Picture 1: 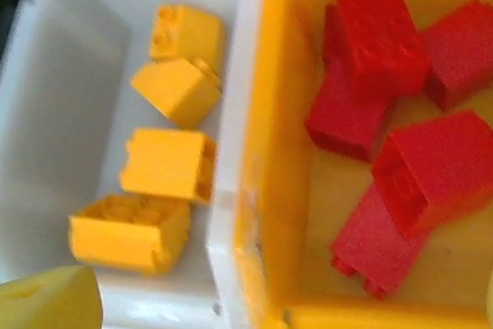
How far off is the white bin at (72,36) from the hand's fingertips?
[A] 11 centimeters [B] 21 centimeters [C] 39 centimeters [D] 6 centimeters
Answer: [B]
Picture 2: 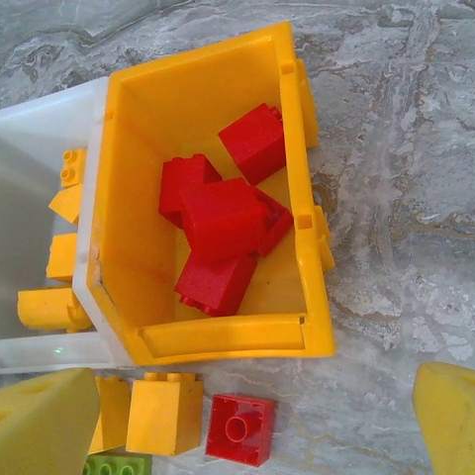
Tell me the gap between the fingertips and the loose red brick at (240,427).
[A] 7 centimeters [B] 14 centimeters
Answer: [B]
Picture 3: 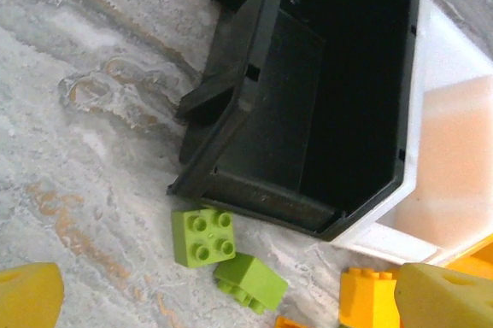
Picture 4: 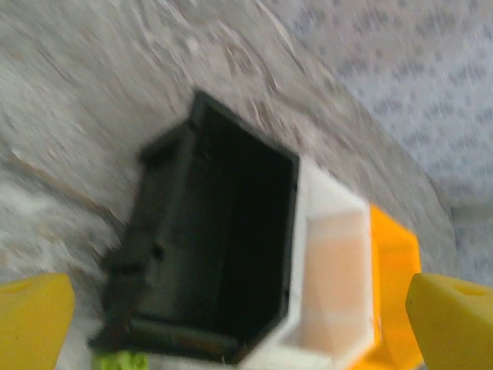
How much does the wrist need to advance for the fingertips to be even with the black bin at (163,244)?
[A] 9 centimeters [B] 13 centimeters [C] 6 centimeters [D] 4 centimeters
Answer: [A]
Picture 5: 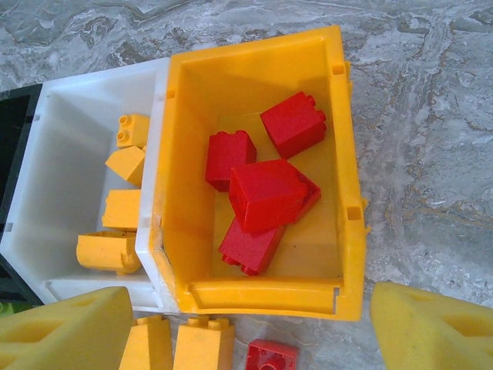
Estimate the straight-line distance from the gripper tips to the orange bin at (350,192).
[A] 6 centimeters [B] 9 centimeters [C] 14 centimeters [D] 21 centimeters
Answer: [B]
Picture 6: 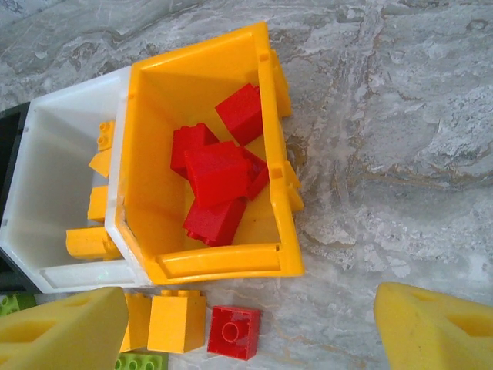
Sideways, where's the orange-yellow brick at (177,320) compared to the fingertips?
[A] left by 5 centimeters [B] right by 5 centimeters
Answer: [A]
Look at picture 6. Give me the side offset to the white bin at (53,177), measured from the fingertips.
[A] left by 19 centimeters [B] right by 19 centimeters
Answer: [A]
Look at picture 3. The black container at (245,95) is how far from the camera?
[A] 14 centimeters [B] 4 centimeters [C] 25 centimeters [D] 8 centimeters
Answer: [A]
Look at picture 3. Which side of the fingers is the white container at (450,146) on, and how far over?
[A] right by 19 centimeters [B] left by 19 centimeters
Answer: [A]
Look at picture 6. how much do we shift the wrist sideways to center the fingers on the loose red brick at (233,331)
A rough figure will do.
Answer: left by 1 centimeter
